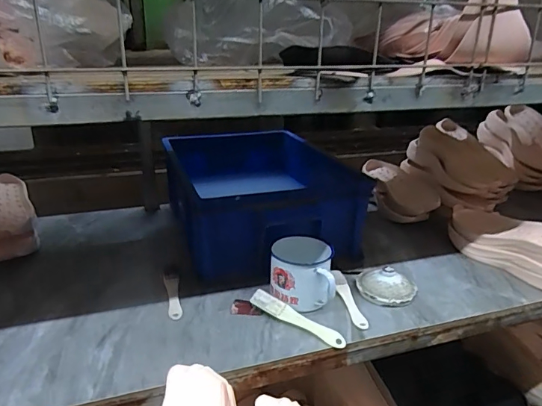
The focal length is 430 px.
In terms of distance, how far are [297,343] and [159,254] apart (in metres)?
0.344

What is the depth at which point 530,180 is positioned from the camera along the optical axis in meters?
1.255

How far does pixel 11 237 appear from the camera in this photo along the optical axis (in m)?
0.825

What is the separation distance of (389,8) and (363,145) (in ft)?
6.449

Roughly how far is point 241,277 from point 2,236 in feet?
1.595

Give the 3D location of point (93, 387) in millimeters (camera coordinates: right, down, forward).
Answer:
(-232, 241, 547)

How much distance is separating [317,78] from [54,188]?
1.568 metres

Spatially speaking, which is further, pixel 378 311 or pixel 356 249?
pixel 356 249

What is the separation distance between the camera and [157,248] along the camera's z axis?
85.6cm

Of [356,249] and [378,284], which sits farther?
[356,249]

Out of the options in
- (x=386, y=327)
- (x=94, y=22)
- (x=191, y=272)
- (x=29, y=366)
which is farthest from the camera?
(x=191, y=272)

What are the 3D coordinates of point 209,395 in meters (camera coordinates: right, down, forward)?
(-0.033, 0.104, 0.230)

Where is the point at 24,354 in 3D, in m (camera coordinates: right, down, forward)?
(-0.355, 0.218, 0.601)

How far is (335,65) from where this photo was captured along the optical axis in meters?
0.466

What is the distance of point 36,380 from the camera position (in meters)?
0.556

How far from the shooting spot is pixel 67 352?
603 millimetres

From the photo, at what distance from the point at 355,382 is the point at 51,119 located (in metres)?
1.072

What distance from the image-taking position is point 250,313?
69.3 centimetres

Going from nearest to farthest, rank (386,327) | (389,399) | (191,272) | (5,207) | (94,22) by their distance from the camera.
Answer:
1. (94,22)
2. (386,327)
3. (191,272)
4. (5,207)
5. (389,399)

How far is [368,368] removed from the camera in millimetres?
1132

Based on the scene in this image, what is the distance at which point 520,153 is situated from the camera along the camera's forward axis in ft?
4.274

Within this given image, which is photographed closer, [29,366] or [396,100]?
[396,100]

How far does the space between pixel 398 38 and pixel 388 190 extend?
54.9cm
